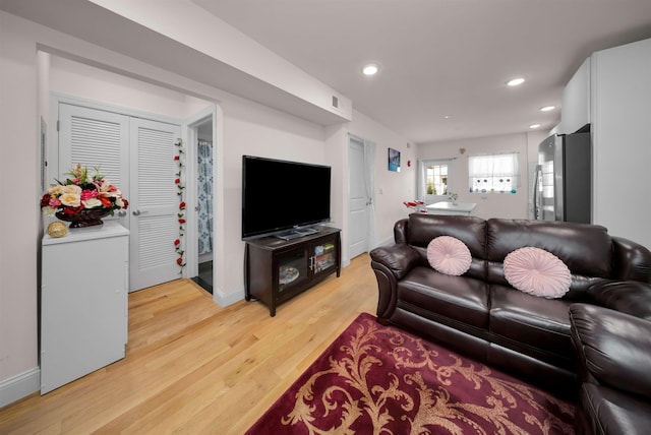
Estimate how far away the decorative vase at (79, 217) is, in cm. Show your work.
Edge pixels: (57, 218), (109, 213)
Physical size ≈ 37.0 cm
Size in the image = √((109 − 57)² + (218 − 213)²) = 52 px
Focal length ≈ 230 px
Distance from the camera = focal length × physical size ÷ size in the image = 230 × 37.0 ÷ 52 = 163.7 cm
